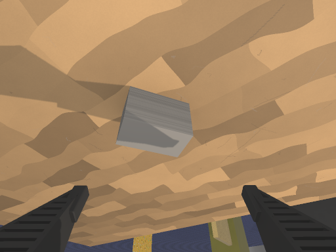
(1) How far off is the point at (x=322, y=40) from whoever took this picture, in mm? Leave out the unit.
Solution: 116
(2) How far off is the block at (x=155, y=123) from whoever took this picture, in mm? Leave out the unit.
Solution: 122
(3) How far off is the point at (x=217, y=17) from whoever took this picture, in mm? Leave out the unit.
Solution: 106
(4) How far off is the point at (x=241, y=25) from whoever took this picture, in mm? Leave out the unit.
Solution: 109
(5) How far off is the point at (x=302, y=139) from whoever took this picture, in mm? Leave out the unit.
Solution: 183
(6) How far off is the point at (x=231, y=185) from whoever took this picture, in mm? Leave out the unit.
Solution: 250
